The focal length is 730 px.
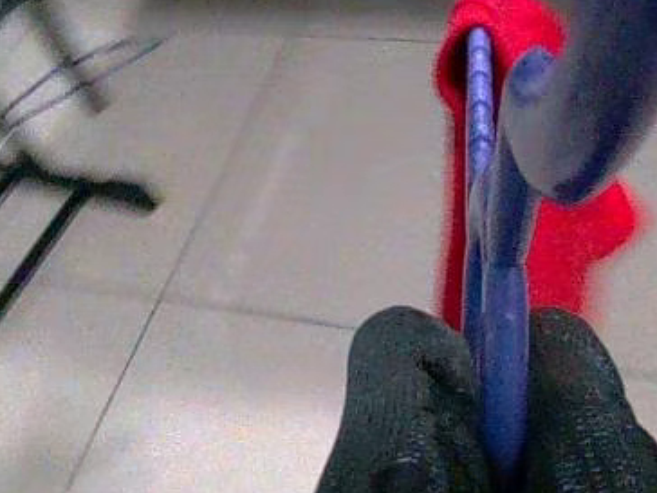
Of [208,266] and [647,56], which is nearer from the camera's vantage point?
[647,56]

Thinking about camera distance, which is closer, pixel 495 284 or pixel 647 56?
pixel 647 56

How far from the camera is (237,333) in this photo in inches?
37.35

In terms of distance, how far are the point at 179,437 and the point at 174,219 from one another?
1.093ft

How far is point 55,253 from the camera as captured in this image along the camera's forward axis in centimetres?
110.5

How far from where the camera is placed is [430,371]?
7.3 centimetres

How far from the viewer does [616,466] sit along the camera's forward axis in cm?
6.0

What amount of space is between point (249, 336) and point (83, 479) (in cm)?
25.4

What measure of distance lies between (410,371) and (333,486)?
15 mm

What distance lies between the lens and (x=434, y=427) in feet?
0.216

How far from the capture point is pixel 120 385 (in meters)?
0.950

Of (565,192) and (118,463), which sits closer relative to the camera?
(565,192)

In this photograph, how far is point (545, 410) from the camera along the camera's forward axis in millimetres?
67

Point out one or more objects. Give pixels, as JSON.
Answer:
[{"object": "blue hanger", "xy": [495, 226]}]

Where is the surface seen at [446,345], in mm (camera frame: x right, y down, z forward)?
(13, 11, 77)

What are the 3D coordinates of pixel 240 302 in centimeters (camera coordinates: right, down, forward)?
(-11.2, 7.5, 97.4)

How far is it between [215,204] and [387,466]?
1036 millimetres

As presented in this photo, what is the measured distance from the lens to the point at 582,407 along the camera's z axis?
0.217 feet
